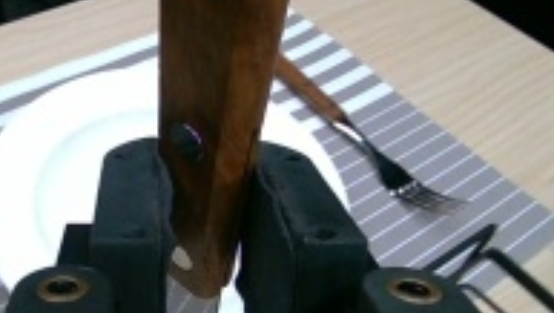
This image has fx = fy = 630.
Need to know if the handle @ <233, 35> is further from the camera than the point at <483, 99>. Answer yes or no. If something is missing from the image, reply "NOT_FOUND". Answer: no
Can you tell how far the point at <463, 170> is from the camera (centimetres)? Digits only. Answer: 46.2
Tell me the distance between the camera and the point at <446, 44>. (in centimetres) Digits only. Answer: 56.5
